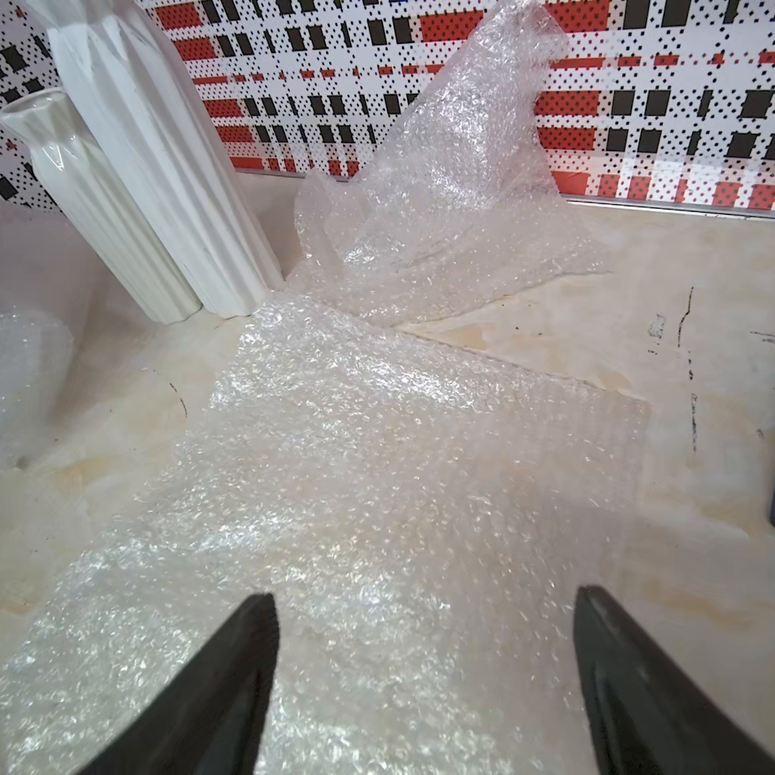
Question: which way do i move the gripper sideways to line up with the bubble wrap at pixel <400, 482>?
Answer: left

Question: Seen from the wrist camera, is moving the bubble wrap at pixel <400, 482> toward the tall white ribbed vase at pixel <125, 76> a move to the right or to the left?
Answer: left

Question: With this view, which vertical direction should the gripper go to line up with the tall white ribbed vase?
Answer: up

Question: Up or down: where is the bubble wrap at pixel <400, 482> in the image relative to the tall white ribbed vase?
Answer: down

